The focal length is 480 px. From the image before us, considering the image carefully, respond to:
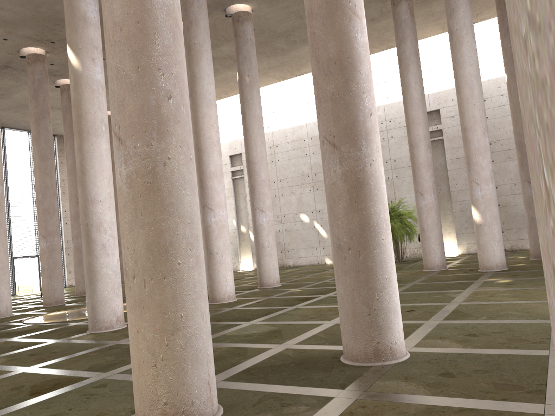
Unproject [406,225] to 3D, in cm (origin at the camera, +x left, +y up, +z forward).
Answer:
(-613, -84, 2288)

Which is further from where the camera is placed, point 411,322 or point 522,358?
point 411,322

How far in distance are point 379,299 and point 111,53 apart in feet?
13.4

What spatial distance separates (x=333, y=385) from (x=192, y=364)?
166cm

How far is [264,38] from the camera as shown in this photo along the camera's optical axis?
21.1m

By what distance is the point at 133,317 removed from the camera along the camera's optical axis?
14.9 feet

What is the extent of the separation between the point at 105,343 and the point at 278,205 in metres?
20.0

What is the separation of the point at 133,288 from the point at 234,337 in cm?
435

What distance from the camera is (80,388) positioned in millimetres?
6209

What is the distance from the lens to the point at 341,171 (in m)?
6.09

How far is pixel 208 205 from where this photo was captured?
46.6 ft

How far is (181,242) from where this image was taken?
4562mm

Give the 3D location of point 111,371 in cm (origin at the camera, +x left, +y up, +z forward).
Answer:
(241, -237, 698)

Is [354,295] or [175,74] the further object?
[354,295]

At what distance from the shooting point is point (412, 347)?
257 inches

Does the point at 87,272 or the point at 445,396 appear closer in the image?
the point at 445,396

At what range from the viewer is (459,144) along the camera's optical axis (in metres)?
23.6

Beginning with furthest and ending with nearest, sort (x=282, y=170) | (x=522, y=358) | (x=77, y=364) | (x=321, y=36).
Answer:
(x=282, y=170), (x=77, y=364), (x=321, y=36), (x=522, y=358)

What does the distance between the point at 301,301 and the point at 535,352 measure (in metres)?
7.32

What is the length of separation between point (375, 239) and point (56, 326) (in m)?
10.1

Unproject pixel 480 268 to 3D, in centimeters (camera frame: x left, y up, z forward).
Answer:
(-647, -193, 1533)

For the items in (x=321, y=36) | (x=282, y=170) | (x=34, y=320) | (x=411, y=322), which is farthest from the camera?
(x=282, y=170)

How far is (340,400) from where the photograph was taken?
476 cm
